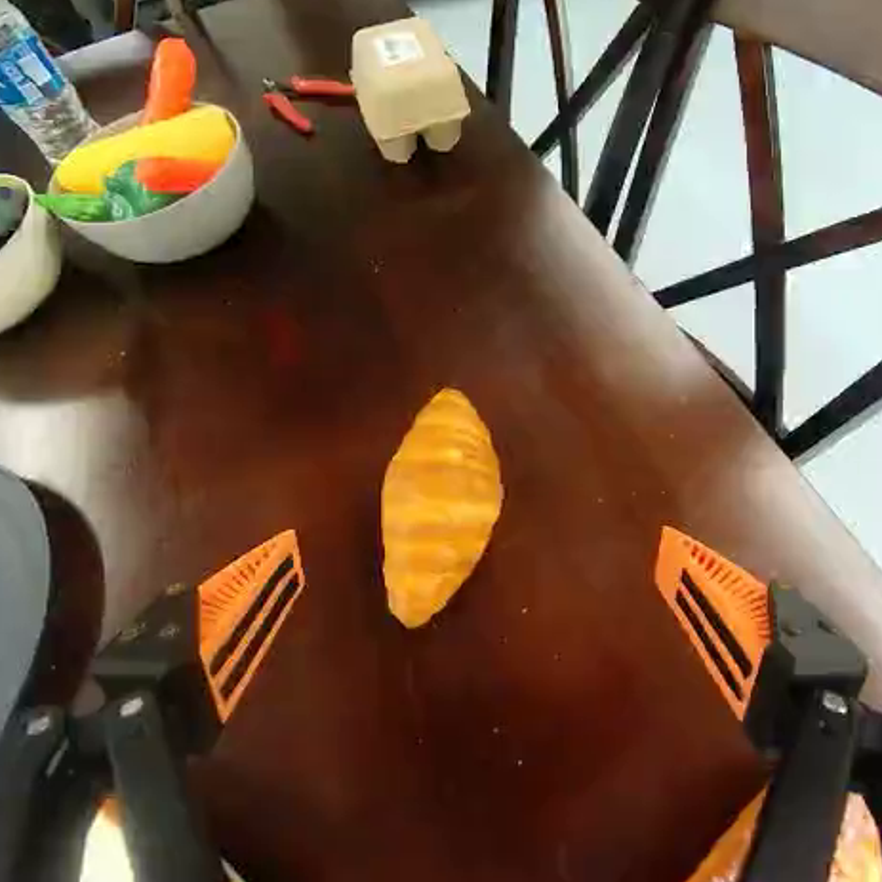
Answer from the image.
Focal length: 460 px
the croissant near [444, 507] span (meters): 0.125
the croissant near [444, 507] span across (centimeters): 6.6
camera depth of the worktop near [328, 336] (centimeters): 35.5
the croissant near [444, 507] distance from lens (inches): 9.5
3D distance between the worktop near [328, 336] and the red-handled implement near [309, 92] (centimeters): 36.4
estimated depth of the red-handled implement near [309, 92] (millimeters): 513
